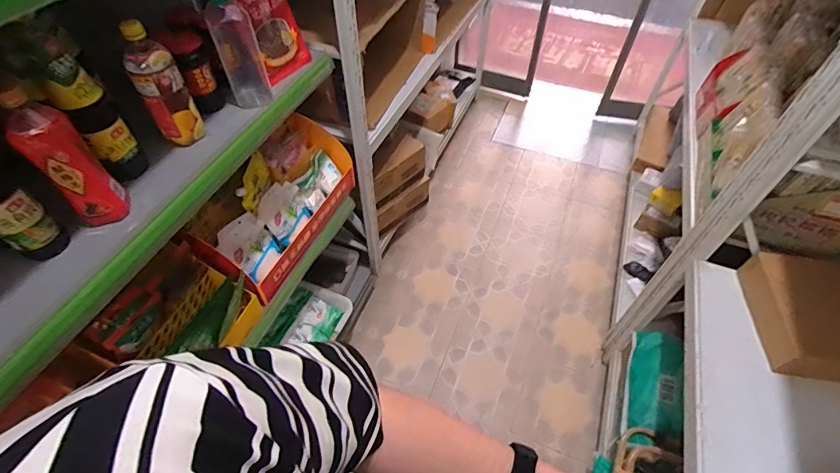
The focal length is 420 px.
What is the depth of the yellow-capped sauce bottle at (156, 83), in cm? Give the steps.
Opposite edges: (126, 19), (189, 146)
Actual span ≈ 24.3 cm
Apparent span = √((189 - 126)² + (146 - 19)²) = 142 px
Depth = focal length × actual span / apparent span = 420 × 24.3 / 142 = 71.9 cm
